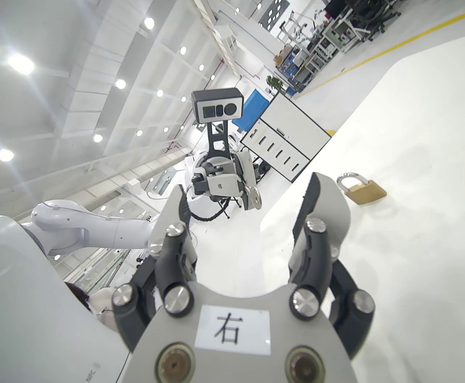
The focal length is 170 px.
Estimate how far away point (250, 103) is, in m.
1.942
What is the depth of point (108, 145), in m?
4.066
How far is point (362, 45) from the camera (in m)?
3.439
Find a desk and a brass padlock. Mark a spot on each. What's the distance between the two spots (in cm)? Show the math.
Desk: at (406, 138), depth ≈ 26.0 cm
Brass padlock: at (364, 190), depth ≈ 24.6 cm
Gap in the image plane ≈ 11.6 cm
Depth gap = 26.0 − 24.6 = 1.4 cm
Total distance = √(gap in the image plane² + depth gap²) = √(11.6² + 1.4²) = 11.7 cm
